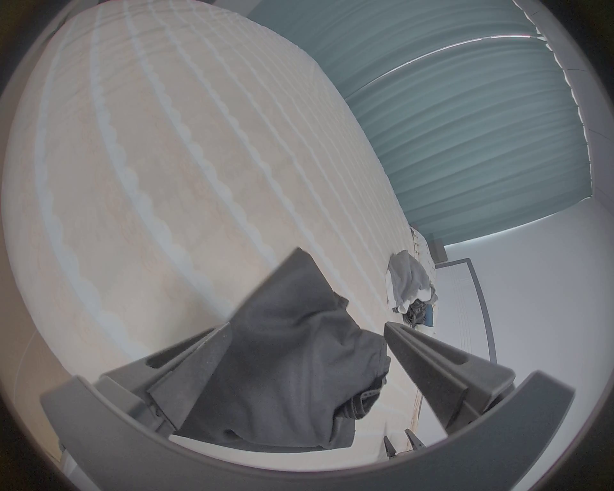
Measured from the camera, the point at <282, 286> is 17.5 centimeters away.
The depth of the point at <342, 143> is 49.7 centimeters.
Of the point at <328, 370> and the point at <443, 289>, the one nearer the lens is the point at <328, 370>.
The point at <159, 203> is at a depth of 11.1 centimeters.
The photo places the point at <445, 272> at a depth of 116.5 centimeters.
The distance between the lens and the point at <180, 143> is 13.1 centimeters.
